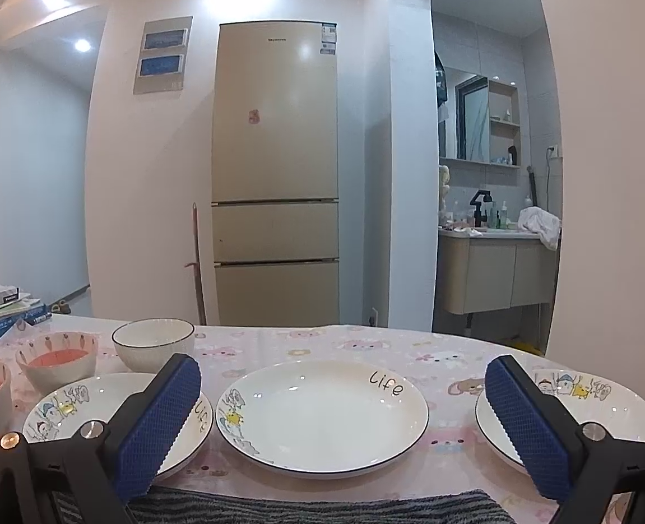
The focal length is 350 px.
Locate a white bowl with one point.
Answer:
[153, 342]

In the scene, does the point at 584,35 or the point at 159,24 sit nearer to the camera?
the point at 584,35

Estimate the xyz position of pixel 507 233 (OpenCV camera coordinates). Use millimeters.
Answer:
(971, -149, 1619)

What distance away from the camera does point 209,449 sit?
0.913ft

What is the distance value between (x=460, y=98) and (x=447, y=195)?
0.685 meters

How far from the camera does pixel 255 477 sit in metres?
0.247

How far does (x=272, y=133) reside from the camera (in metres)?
1.325

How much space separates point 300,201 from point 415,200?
0.536m

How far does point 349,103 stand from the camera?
1843 millimetres

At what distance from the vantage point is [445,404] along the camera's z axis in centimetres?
35.5

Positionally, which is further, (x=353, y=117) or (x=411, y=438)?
(x=353, y=117)

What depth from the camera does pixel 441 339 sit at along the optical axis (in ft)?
1.832

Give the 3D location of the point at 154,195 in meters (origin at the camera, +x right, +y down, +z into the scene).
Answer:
(-0.945, -0.367, 1.742)

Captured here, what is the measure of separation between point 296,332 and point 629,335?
1.901 ft

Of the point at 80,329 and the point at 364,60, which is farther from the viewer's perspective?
the point at 364,60

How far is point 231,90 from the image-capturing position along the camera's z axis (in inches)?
50.08

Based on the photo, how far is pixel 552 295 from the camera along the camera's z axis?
1748mm

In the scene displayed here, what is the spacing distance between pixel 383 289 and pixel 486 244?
575 mm
